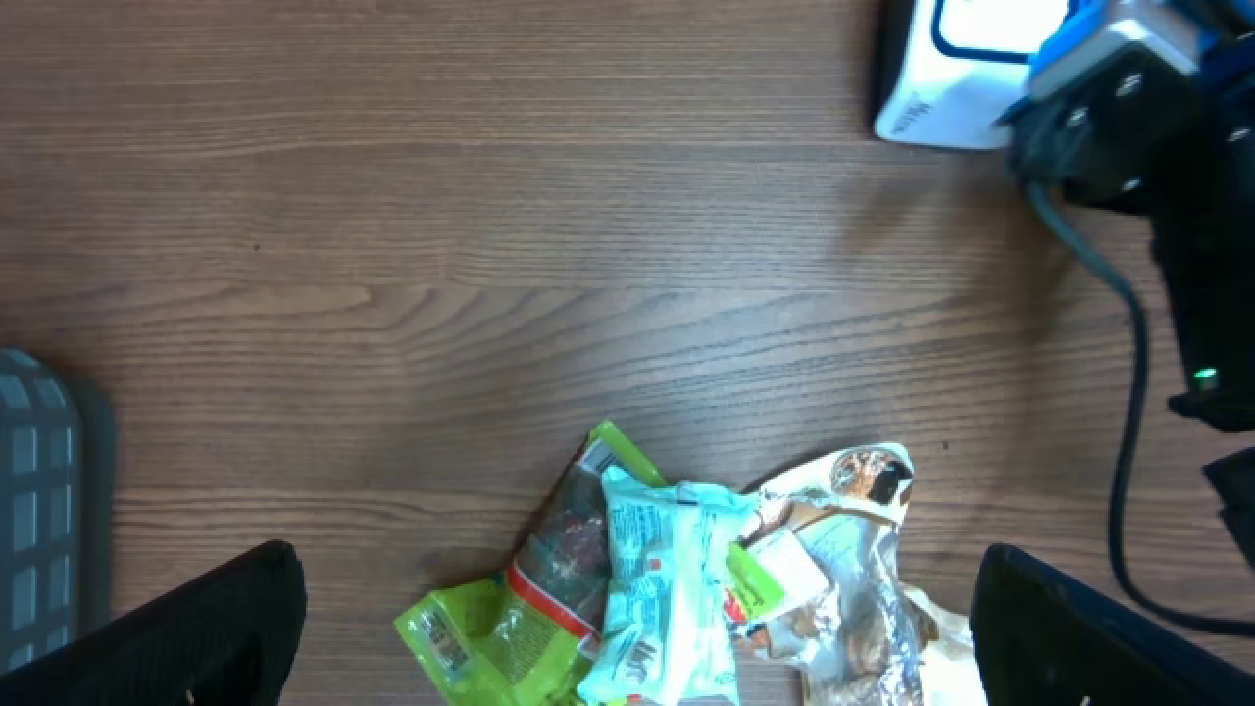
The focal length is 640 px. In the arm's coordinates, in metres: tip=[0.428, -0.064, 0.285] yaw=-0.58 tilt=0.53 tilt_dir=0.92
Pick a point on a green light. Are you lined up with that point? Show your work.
Green light: at (1204, 373)
Spot straight below the gripper: (608, 445)
Offset right in the picture ≈ 0.237 m
Offset up in the picture ≈ 0.039 m
Picture right, in the arm's axes = (cos(yaw), sin(yaw)) = (cos(-0.58), sin(-0.58)) = (0.836, -0.548)
Picture up, in the arm's axes = (-sin(yaw), cos(yaw)) = (0.548, 0.836)
Move = offset right × picture right + offset up × picture up = 0.237 × (0.836, -0.548) + 0.039 × (0.548, 0.836) = (0.220, -0.097) m
Target = tip + move = (0.428, -0.064) + (0.220, -0.097) = (0.648, -0.161) m
Length of the move = √(0.220² + (-0.097)²) = 0.240 m
Lined up (within 0.02 m)? 0.240 ≥ 0.02, so no
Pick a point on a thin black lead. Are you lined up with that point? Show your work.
Thin black lead: at (1140, 412)
Spot straight below the gripper: (608, 445)
Offset right in the picture ≈ 0.327 m
Offset up in the picture ≈ 0.022 m
Picture right, in the arm's axes = (cos(yaw), sin(yaw)) = (cos(-0.58), sin(-0.58)) = (0.836, -0.548)
Picture up, in the arm's axes = (-sin(yaw), cos(yaw)) = (0.548, 0.836)
Move = offset right × picture right + offset up × picture up = 0.327 × (0.836, -0.548) + 0.022 × (0.548, 0.836) = (0.285, -0.161) m
Target = tip + move = (0.428, -0.064) + (0.285, -0.161) = (0.713, -0.225) m
Length of the move = √(0.285² + (-0.161)²) = 0.327 m
Lined up (within 0.02 m)? 0.327 ≥ 0.02, so no
